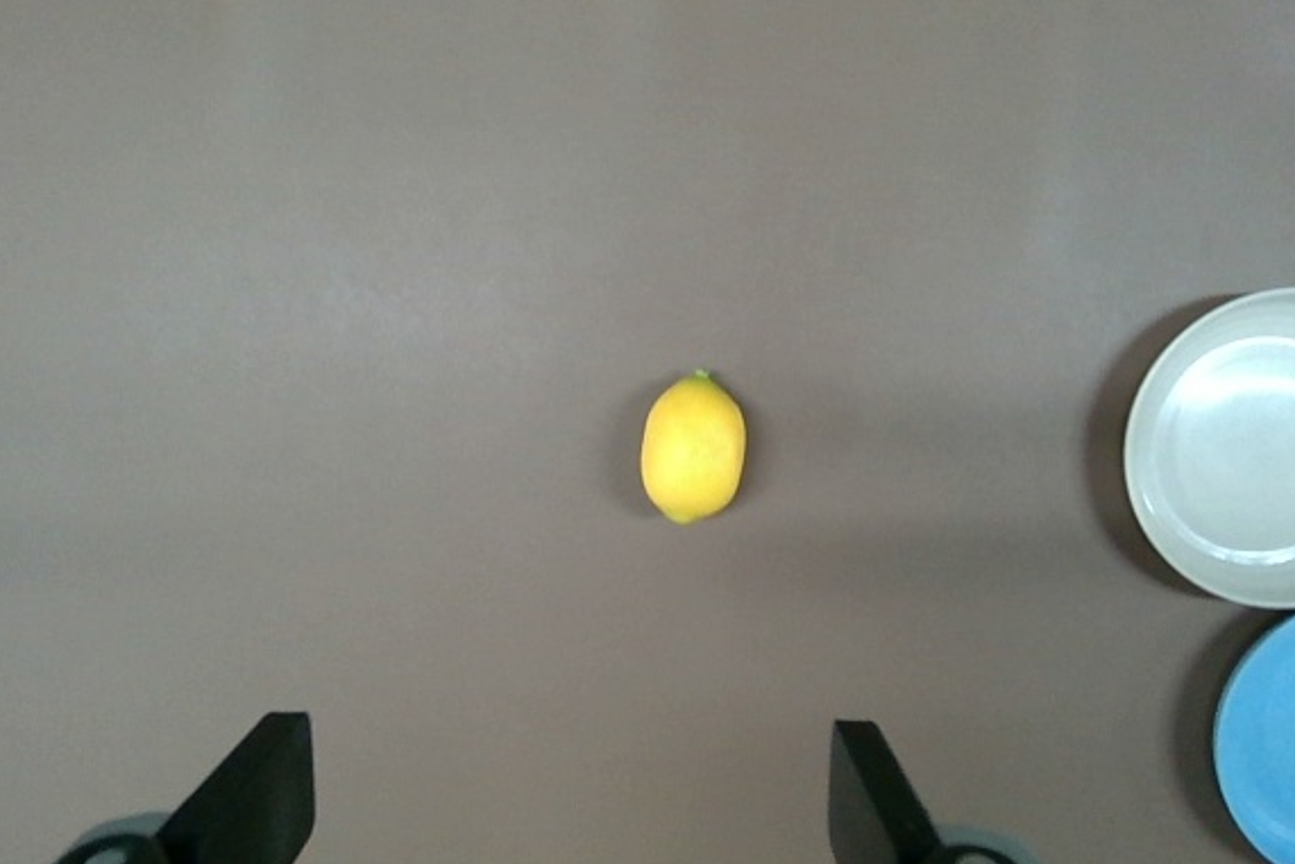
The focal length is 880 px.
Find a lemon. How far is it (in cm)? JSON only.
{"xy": [695, 452], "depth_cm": 51.4}
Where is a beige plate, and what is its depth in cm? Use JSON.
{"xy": [1250, 447], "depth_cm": 54.4}
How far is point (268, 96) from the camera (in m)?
0.563
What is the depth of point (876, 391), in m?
0.564
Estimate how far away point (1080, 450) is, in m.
0.561
